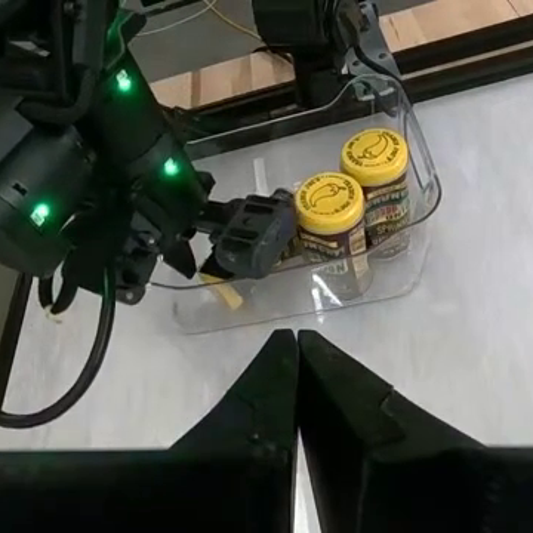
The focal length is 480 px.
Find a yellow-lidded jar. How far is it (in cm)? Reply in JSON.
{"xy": [329, 197], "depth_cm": 34.6}
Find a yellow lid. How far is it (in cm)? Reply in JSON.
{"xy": [375, 148], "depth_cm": 36.0}
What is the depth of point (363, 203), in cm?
34.5
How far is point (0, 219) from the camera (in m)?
0.21
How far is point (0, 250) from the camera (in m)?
0.23
